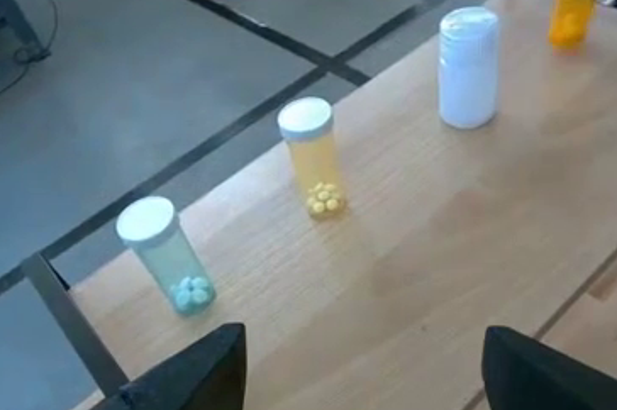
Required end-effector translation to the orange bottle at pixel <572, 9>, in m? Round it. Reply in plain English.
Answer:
0.14 m right, 0.09 m up and 0.28 m forward to reach the orange bottle at pixel <572, 9>.
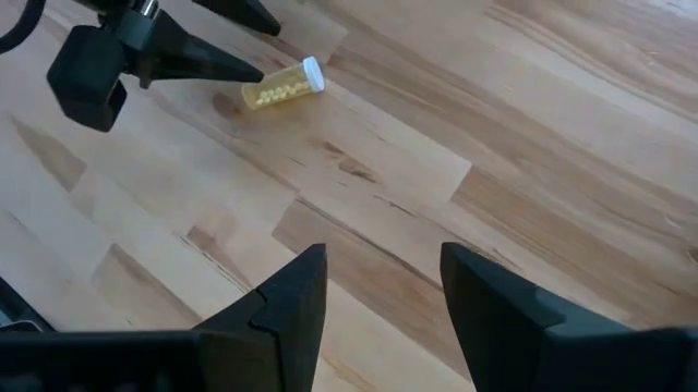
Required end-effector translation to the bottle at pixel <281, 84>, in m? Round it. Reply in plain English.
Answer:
0.07 m left, 0.04 m up and 0.21 m forward to reach the bottle at pixel <281, 84>.
